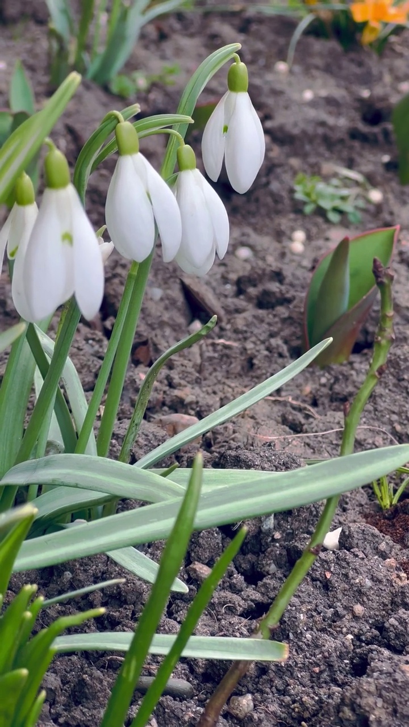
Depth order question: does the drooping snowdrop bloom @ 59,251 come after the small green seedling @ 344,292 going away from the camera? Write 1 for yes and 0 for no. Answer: 0
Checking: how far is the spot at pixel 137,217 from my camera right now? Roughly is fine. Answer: 21 centimeters
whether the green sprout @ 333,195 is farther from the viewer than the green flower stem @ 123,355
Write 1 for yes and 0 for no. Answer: 1
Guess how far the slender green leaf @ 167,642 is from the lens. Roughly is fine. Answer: 23 centimeters
